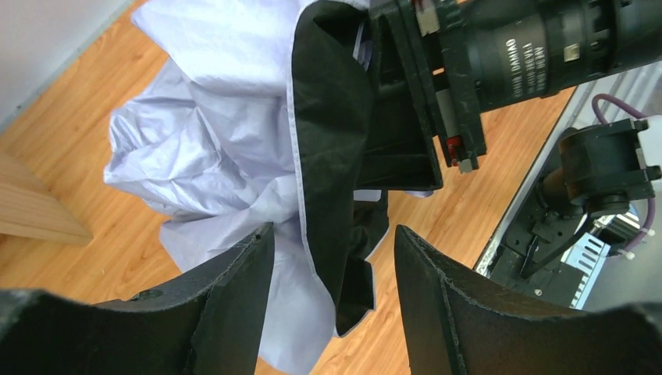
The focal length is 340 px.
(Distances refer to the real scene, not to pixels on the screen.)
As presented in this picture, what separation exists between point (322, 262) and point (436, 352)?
0.070 m

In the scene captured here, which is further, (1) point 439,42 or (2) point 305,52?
(1) point 439,42

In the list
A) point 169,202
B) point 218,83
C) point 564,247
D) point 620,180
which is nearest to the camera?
point 218,83

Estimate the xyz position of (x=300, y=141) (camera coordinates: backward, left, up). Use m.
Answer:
(-0.129, 0.014, 0.019)

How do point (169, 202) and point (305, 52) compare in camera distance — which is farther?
point (169, 202)

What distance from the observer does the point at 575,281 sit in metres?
0.419

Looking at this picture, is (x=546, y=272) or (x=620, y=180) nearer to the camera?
(x=620, y=180)

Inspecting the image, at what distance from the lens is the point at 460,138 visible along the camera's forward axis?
17.4cm

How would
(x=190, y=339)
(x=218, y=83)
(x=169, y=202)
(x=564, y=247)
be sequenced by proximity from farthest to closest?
(x=564, y=247) > (x=169, y=202) > (x=218, y=83) > (x=190, y=339)

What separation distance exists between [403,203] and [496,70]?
0.321 metres

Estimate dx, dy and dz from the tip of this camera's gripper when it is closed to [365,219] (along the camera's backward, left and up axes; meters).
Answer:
(-0.286, -0.038, -0.020)

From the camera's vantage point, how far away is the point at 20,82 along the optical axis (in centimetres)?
54.3

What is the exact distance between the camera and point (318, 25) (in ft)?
0.419

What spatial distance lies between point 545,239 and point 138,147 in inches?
17.81

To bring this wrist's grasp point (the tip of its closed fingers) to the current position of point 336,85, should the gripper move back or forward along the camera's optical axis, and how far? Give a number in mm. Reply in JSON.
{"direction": "back", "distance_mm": 20}

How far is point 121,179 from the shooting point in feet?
0.639

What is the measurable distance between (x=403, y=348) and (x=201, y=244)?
0.318 m

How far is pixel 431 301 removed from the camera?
0.092 meters

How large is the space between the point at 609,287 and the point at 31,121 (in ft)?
2.846

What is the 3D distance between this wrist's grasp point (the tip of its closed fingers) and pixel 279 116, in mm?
58

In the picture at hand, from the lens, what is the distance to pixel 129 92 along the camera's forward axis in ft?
1.766

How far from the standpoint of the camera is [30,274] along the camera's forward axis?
0.464 meters

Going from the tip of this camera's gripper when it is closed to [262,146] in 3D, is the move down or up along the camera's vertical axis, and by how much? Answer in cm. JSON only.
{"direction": "up", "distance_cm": 3.9}

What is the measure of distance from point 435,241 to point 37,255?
55.6 cm

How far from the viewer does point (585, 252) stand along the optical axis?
0.430 metres

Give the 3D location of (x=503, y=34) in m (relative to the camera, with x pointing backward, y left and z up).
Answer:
(-0.147, -0.073, 0.069)

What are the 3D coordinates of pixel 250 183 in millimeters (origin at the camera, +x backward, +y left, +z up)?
(-186, 48, 4)
